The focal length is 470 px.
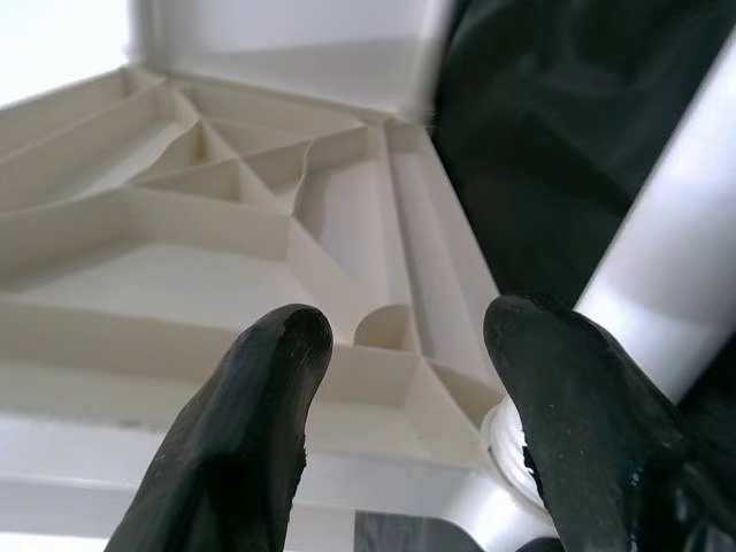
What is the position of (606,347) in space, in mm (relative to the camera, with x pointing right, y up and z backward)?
(36, -12, -70)

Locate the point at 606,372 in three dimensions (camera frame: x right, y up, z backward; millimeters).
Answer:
(34, -15, -67)

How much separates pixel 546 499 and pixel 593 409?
2.0 cm

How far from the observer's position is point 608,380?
0.07m

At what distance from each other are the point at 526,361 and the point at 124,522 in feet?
0.21

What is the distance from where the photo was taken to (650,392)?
0.07 meters

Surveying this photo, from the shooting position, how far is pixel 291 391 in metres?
0.07

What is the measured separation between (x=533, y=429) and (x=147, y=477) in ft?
0.19

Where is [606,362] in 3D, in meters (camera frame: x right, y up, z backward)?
(0.035, -0.014, -0.068)

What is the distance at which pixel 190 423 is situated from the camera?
0.06 meters

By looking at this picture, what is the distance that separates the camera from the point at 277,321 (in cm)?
8.2

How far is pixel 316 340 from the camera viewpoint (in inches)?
3.37

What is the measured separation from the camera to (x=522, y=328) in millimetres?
88

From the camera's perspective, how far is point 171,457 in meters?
0.06

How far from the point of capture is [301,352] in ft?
0.26
